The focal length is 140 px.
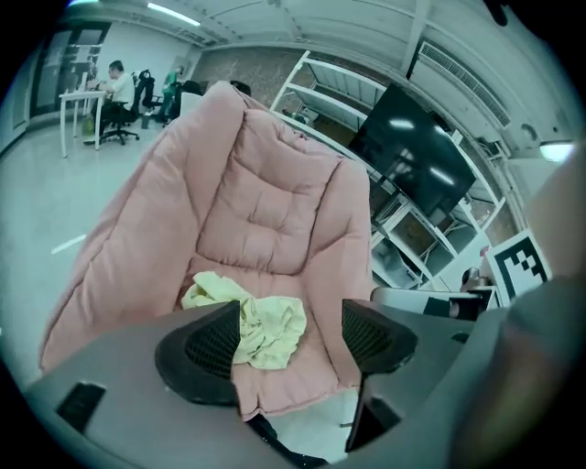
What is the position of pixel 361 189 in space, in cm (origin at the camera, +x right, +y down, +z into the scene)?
(24.6, -16.3, 46.8)

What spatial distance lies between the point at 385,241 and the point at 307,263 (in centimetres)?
195.5

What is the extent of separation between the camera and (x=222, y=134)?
291mm

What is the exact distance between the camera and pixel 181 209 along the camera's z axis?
0.23m

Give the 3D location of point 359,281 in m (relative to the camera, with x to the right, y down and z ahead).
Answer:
(0.181, 0.135, 0.353)

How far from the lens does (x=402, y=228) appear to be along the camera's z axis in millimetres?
1820

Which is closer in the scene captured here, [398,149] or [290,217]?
[290,217]

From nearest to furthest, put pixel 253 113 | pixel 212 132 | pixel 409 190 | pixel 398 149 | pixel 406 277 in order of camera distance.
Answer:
pixel 212 132, pixel 253 113, pixel 398 149, pixel 409 190, pixel 406 277

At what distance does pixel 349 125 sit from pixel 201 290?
2335 mm

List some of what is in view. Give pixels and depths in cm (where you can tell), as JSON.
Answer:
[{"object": "shelving", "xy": [403, 239]}, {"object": "cloth", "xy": [256, 325], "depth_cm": 26.7}]

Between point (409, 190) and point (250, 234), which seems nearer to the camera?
point (250, 234)

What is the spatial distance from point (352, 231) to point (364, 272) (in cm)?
13.7

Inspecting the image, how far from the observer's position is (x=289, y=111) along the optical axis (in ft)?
4.67

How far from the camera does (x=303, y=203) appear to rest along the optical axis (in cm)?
47.2

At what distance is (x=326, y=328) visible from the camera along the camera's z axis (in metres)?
0.31

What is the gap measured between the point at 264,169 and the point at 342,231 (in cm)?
32.1

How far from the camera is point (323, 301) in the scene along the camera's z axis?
357 mm

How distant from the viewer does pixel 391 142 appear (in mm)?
882
